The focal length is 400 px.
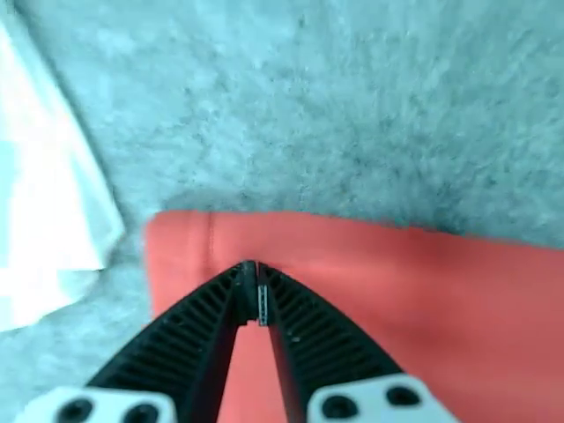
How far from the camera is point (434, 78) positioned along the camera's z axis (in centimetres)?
11.2

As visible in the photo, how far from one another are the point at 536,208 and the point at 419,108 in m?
0.05

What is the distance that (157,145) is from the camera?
0.393 feet

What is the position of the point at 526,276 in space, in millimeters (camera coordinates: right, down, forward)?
(77, 21, 122)

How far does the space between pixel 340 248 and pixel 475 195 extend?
4.6cm

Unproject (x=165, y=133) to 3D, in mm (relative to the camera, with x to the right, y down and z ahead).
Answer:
(-31, -22, 118)

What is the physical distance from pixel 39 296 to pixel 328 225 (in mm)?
103

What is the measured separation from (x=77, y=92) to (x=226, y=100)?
0.04 meters

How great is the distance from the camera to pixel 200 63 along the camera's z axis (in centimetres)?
11.1

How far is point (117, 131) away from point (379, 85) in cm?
7.6

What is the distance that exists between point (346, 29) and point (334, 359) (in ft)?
0.27

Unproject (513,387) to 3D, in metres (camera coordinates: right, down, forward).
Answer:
(0.079, 0.059, 0.131)

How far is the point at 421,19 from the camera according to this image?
10.7 centimetres

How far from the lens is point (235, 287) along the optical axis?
0.377 ft

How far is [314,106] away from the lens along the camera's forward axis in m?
0.12

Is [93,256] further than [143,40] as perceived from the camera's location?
Yes

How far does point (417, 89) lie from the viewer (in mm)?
113

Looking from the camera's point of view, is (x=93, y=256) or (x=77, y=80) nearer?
(x=77, y=80)

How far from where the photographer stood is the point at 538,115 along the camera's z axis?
11.6 cm

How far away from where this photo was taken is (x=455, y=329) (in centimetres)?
12.7
